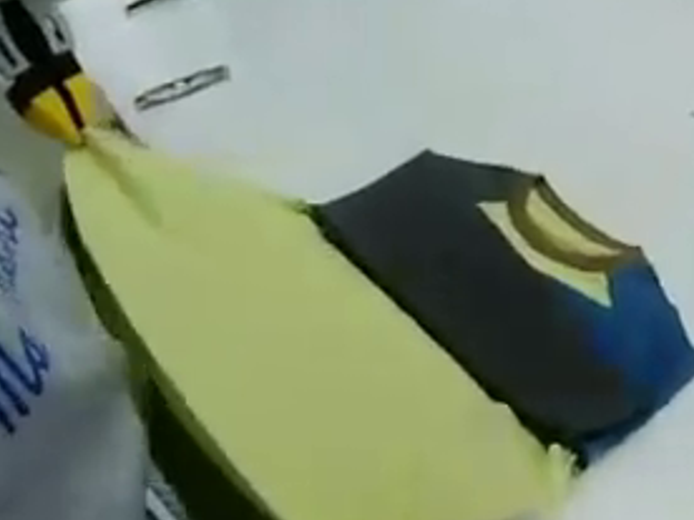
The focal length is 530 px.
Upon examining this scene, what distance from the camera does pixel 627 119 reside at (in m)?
0.565

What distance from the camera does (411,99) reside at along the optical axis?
0.625 meters

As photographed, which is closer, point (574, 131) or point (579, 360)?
point (579, 360)

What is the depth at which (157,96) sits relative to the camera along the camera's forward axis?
707mm

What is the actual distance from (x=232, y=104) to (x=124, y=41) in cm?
47.0

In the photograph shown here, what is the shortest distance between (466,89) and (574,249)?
29.6 centimetres

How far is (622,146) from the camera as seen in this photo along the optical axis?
1.732 ft

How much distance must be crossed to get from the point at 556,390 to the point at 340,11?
0.760 m

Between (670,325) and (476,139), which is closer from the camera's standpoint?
(670,325)

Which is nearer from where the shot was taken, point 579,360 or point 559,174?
point 579,360

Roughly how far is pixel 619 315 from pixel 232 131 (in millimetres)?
474

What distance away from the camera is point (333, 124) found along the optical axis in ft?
1.985

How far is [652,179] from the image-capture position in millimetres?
489

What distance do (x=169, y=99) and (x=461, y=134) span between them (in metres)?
0.416

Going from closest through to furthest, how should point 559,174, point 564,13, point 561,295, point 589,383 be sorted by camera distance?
point 589,383 < point 561,295 < point 559,174 < point 564,13

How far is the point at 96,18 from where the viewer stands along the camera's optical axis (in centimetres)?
112.7

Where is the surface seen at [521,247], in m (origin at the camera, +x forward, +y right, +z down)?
(0.434, 0.147, -0.013)

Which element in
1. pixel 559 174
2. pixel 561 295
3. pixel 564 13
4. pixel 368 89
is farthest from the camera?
pixel 564 13

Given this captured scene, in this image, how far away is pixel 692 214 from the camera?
44.9 cm

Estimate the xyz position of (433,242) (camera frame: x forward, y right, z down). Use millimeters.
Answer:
(450, 73, -16)

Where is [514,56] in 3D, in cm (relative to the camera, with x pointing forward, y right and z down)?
(68.6, 22.8, -29.2)

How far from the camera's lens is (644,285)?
39.0 cm

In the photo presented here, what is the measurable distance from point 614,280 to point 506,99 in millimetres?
302
